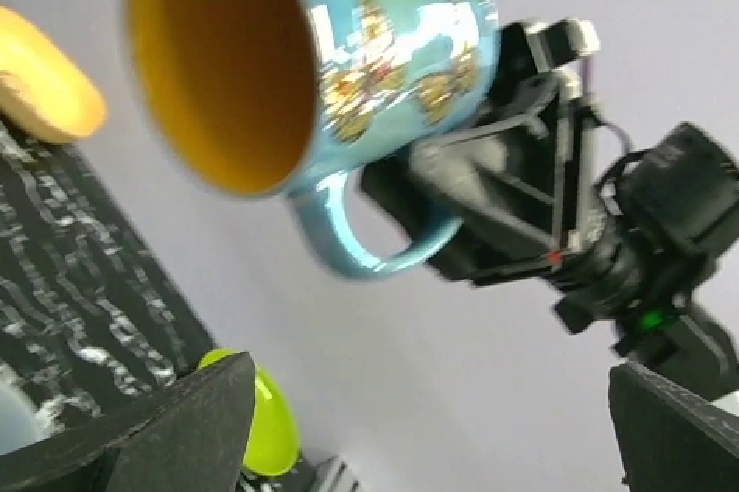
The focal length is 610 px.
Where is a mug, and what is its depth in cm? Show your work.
Location: (280, 101)
Edge pixels: (143, 98), (483, 98)
Span in the image = 483 - 143 = 340 px
Real span ≈ 12.2 cm
Depth = focal length × real span / span in the image = 610 × 12.2 / 340 = 21.9 cm
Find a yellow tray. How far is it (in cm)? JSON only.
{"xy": [22, 73], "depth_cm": 62.2}
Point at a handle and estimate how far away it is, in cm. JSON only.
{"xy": [319, 206], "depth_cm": 19.2}
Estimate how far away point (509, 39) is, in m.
0.336
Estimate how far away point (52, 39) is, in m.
0.705
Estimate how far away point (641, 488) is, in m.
0.126
